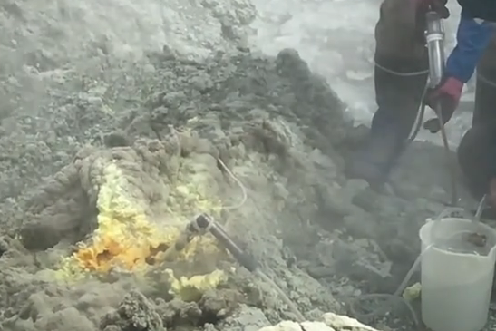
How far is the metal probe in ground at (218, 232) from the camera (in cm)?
539.6
